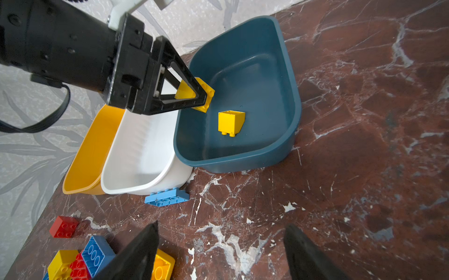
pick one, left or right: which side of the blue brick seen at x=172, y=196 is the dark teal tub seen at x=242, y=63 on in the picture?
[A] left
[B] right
B
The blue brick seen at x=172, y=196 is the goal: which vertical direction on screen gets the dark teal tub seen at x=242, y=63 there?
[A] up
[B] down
B
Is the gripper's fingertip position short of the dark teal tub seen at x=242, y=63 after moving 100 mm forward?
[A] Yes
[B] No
A
